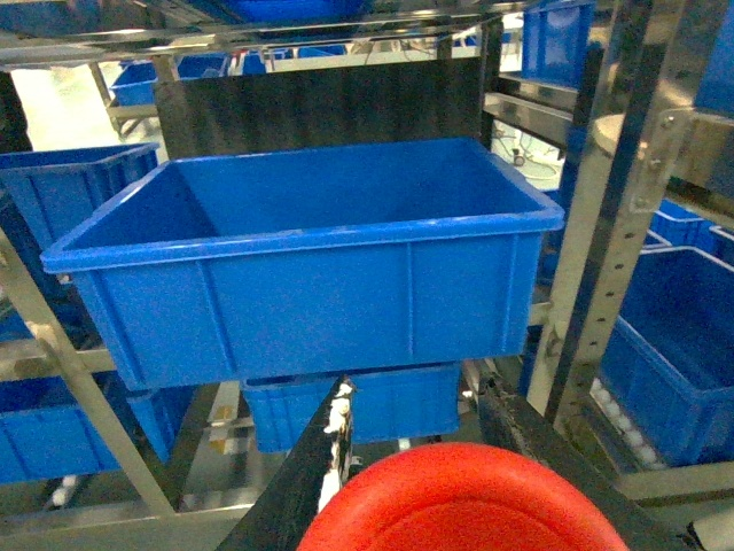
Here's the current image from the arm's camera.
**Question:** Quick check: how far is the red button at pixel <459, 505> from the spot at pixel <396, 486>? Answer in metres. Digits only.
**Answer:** 0.009

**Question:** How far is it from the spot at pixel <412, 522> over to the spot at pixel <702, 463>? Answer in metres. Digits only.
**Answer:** 0.919

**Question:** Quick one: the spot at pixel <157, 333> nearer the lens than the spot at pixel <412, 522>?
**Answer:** nope

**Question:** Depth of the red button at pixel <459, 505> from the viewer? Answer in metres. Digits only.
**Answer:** 0.065

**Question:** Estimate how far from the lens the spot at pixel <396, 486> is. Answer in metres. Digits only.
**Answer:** 0.065

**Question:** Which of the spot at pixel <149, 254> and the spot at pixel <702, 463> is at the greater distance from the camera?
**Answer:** spot at pixel <702, 463>

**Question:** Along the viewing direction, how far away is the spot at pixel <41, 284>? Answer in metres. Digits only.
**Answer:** 0.546

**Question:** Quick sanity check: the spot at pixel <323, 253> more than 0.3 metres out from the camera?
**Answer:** yep

